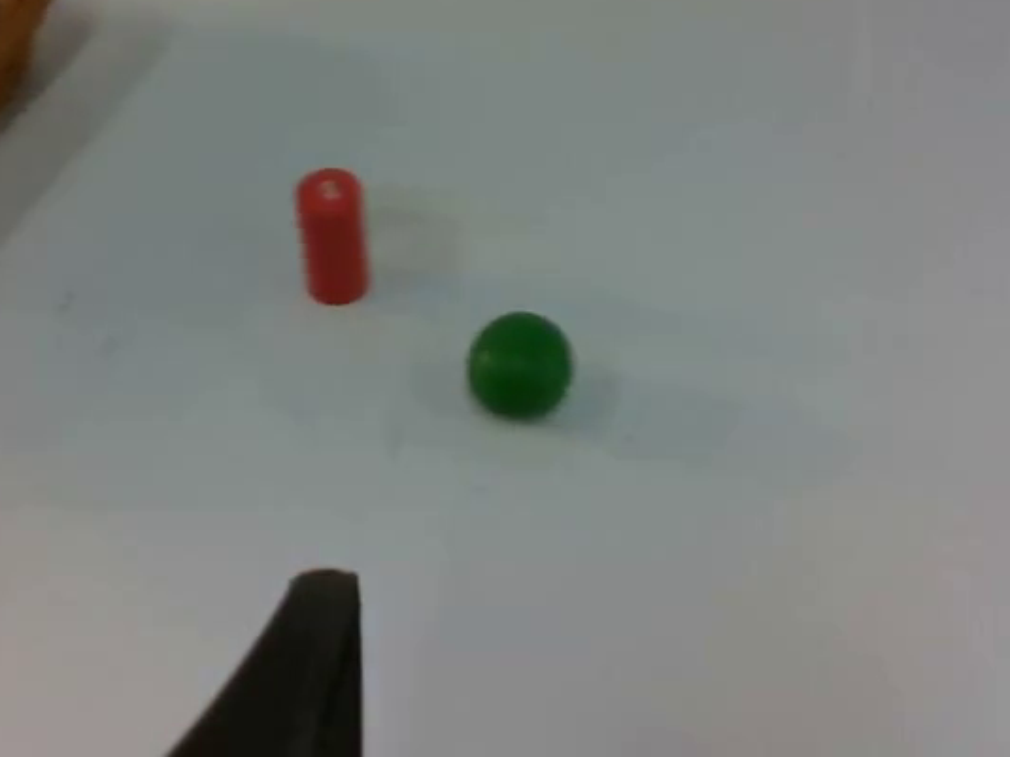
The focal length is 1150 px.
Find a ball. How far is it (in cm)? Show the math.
Position in the image: (521, 363)
Endpoints: (520, 312), (520, 420)
Span in pixels = 420 - 312 = 108 px
Actual span ≈ 4.4 cm
Depth = focal length * actual span / span in pixels = 1150 * 4.4 / 108 = 46.9 cm
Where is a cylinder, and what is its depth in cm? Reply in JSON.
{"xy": [333, 236], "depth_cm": 49.0}
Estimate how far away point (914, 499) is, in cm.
44.8
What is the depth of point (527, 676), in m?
0.41
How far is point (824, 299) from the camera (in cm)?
51.7
